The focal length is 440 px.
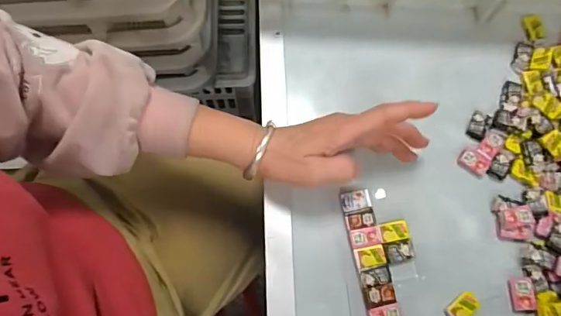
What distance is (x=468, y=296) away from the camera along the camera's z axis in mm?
370

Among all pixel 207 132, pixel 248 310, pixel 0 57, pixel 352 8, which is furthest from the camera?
pixel 248 310

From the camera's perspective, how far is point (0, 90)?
0.285 m

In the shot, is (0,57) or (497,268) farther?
(497,268)

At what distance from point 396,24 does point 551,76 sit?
0.161m

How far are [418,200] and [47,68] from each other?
32.8 centimetres

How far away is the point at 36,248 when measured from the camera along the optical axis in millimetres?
269

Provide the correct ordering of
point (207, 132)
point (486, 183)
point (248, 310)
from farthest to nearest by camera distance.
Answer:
point (248, 310)
point (486, 183)
point (207, 132)

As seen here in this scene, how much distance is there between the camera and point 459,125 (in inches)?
16.70

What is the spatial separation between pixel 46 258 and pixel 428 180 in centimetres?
31.9

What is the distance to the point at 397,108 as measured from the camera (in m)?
0.342

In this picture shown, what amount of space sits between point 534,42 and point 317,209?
0.286 m

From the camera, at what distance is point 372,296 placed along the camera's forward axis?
370mm

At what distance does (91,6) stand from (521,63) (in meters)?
0.440

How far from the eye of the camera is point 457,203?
15.88 inches

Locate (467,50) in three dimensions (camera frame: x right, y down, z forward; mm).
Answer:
(193, -111, 450)

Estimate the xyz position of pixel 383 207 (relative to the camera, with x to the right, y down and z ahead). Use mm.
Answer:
(95, 45, 401)

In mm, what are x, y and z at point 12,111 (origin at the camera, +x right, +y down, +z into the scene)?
(-182, -31, 294)

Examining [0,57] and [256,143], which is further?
[256,143]

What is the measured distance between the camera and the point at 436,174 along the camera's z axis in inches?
16.17

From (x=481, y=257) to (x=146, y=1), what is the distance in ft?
1.339

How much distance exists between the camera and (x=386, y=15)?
18.55 inches

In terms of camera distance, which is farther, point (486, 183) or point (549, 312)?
point (486, 183)
